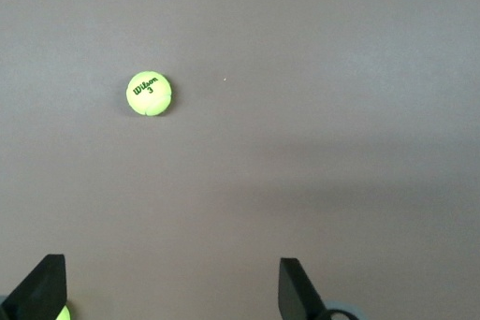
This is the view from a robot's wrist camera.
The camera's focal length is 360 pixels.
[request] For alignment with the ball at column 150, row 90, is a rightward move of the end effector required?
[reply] nope
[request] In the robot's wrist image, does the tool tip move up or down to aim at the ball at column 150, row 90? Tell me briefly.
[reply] The gripper should go up.
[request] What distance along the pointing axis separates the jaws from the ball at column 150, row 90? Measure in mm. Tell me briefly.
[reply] 384 millimeters ahead.
